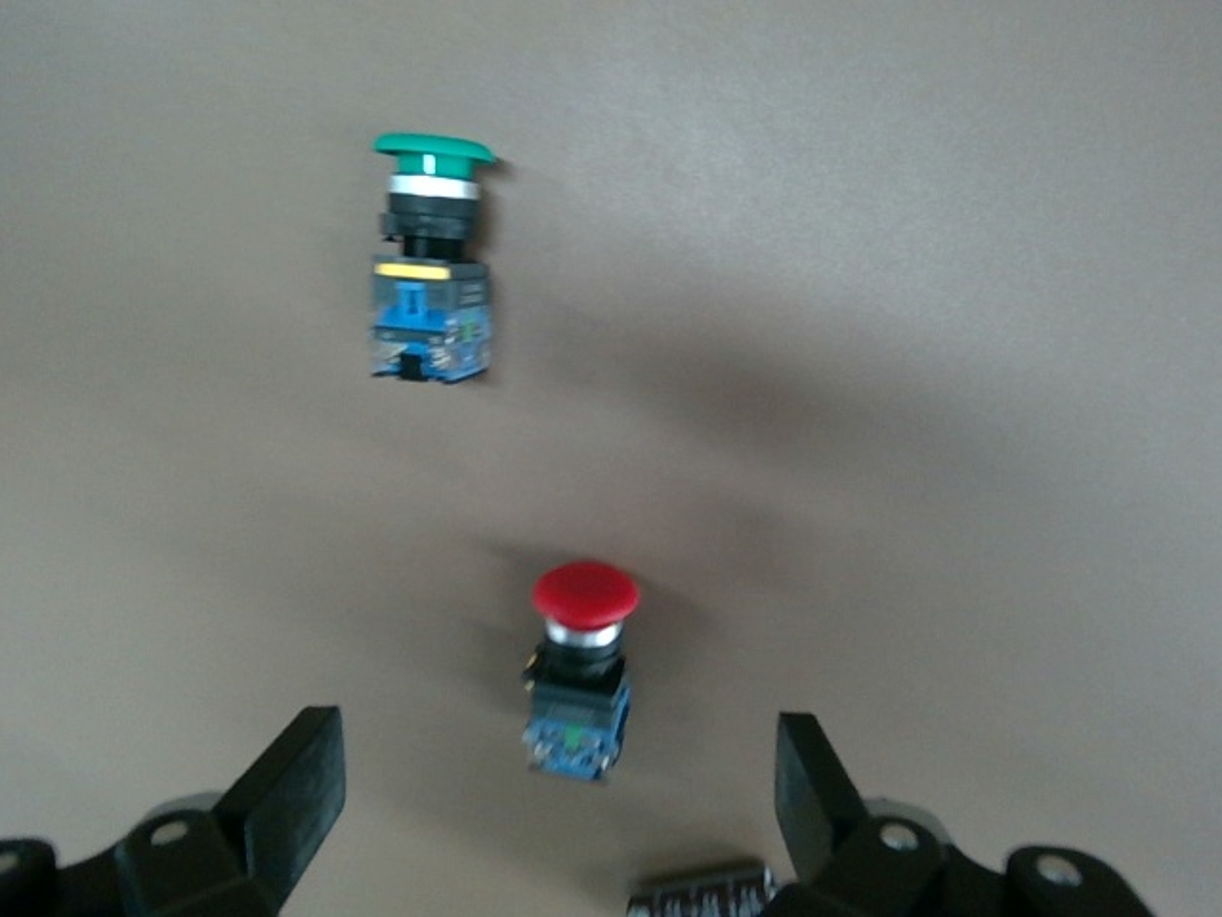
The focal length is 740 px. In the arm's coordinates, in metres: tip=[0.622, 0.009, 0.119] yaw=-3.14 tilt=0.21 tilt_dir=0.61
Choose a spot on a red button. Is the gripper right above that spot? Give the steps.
Red button: pixel (587, 593)
Where the gripper would land: (641, 541)
Gap right in the picture: about -0.017 m
Gap up in the picture: about -0.014 m
Picture right, in the arm's axes = (cos(yaw), sin(yaw)) = (cos(-3.14), sin(-3.14)) = (-1.000, -0.002)
Picture up, in the arm's axes = (-sin(yaw), cos(yaw)) = (0.002, -1.000)
Move = gap right * picture right + gap up * picture up = -0.017 * (-1.000, -0.002) + (-0.014) * (0.002, -1.000) = (0.017, 0.014) m
New position = tip + move = (0.622, 0.009) + (0.017, 0.014) = (0.639, 0.023) m
Length of the move = sqrt(0.017^2 + 0.014^2) = 0.022 m
Lined up (within 0.02 m)? 0.022 >= 0.02, so no
